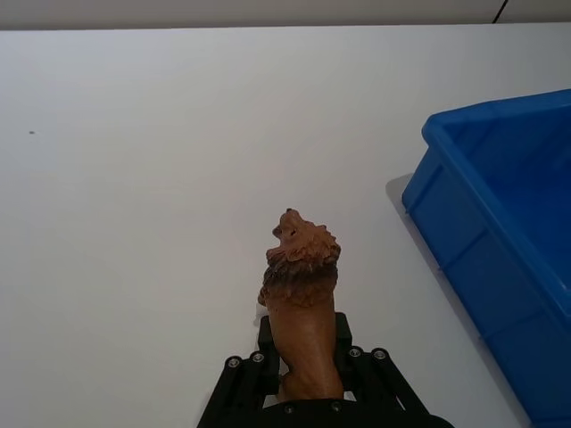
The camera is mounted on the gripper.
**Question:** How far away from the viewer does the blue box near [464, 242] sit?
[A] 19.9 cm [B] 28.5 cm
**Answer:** A

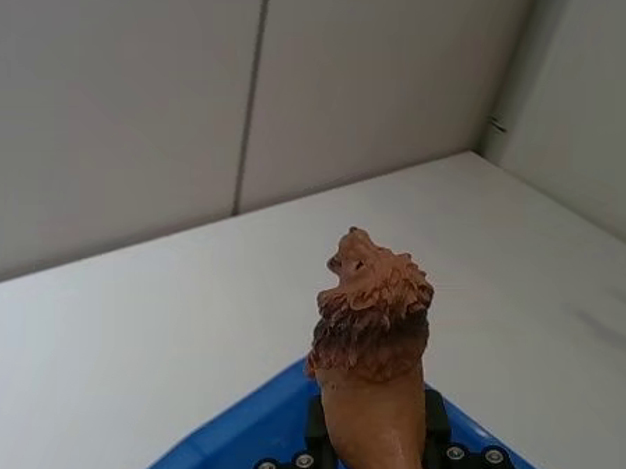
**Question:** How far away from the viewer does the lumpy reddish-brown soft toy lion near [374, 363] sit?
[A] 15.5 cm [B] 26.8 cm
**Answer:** A

